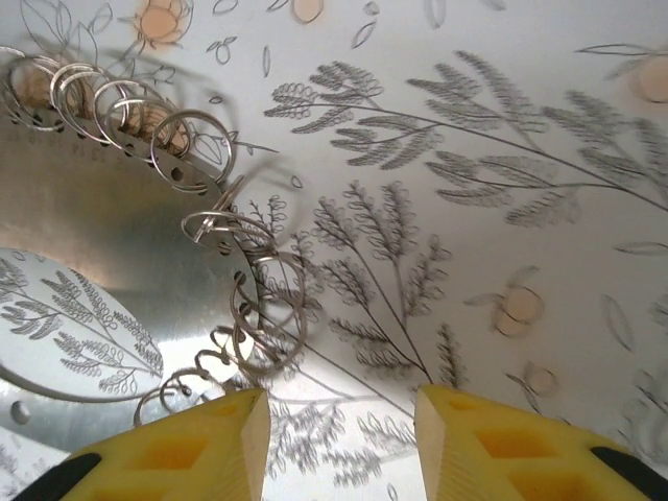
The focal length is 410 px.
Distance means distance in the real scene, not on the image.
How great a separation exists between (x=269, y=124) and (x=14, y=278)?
0.380ft

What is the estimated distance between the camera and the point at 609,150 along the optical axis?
9.5cm

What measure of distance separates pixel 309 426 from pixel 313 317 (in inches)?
1.31

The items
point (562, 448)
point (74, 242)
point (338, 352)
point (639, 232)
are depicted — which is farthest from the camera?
point (74, 242)

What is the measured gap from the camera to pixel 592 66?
0.09m

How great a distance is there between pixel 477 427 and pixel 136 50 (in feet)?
0.46

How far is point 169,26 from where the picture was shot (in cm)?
12.4

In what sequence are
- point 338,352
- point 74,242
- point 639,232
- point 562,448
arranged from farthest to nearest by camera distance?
1. point 74,242
2. point 338,352
3. point 639,232
4. point 562,448

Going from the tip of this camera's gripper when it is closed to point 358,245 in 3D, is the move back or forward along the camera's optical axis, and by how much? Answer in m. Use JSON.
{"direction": "forward", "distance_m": 0.020}

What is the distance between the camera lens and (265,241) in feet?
0.40

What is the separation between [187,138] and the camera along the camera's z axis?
0.12 meters

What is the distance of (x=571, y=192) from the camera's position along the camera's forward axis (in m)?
0.10

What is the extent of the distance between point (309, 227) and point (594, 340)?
0.257 ft

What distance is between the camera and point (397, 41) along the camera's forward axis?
106mm

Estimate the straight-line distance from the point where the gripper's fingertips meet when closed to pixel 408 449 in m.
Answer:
0.03

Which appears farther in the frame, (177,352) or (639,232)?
(177,352)

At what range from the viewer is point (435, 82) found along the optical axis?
104 mm

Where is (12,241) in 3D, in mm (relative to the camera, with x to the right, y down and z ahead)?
(-120, -3, 148)

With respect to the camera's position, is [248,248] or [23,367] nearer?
[248,248]

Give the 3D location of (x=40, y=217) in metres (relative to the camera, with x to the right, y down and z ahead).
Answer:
(-0.105, -0.012, 0.143)

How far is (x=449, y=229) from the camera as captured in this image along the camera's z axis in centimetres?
10.6

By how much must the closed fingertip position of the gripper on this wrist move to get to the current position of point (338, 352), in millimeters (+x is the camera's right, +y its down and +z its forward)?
(-1, -6, 24)

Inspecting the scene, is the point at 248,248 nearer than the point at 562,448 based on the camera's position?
No

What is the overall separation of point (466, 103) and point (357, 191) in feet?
0.12

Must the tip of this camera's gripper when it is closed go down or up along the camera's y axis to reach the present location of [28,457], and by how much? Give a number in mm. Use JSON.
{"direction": "down", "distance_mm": 44}

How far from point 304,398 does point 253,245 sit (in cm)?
4.8

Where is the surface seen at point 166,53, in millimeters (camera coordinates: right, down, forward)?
(-53, -61, 125)
